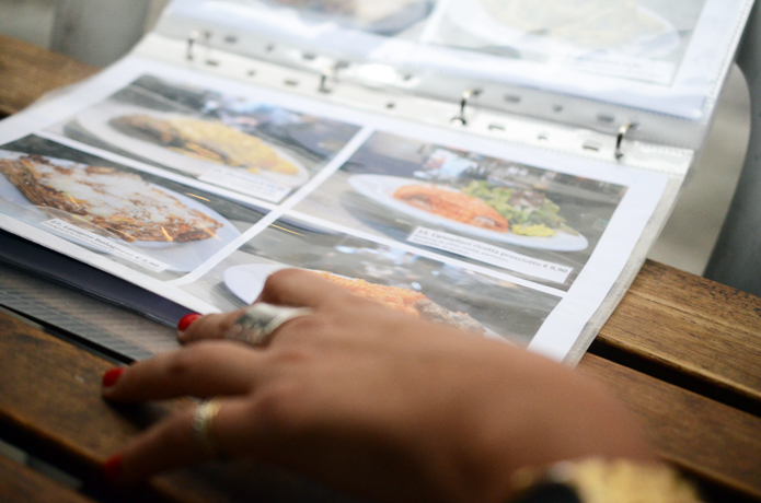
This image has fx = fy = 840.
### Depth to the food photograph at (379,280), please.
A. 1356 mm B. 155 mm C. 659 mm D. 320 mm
D

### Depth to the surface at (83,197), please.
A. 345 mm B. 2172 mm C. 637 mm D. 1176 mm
A

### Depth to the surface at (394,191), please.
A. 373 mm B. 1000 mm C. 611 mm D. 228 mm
A

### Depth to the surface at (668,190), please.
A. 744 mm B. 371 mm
B

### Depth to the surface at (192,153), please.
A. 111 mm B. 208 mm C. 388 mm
C

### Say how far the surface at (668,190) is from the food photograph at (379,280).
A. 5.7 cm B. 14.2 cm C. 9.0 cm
B

